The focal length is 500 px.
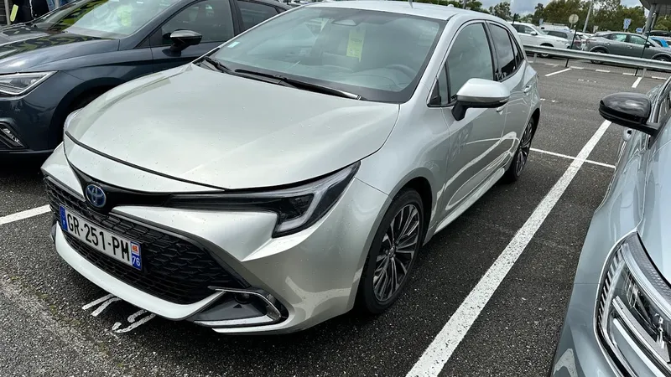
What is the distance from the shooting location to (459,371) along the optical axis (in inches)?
87.6

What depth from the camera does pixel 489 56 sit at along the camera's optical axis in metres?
3.52

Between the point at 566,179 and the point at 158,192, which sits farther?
the point at 566,179

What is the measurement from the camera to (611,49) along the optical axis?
2133cm

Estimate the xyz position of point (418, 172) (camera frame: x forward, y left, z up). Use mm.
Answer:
(2391, -400, 78)

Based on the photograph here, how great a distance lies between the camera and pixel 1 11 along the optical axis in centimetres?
1124

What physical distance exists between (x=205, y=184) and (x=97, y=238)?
22.6 inches

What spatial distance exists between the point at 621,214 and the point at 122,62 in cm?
365

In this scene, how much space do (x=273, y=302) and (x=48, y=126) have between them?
253 centimetres

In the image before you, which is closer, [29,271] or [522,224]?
[29,271]

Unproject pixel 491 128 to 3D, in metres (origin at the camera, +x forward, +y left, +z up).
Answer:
(3.33, -1.04, 0.40)

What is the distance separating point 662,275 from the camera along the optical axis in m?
1.28

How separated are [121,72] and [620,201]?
3.57m

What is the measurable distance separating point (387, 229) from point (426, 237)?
578 mm

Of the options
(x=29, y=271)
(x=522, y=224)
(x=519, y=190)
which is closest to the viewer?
(x=29, y=271)

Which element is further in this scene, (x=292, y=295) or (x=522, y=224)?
(x=522, y=224)

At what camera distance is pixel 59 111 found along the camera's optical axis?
11.6ft

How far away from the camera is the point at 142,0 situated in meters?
4.55

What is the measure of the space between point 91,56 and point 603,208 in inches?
142

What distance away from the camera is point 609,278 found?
4.70ft

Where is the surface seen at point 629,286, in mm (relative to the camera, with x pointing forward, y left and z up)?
(1341, -791, -263)

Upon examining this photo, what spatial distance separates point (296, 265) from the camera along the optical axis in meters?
1.87

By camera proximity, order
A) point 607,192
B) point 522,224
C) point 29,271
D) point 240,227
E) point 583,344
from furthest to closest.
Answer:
point 522,224 > point 29,271 > point 607,192 > point 240,227 > point 583,344
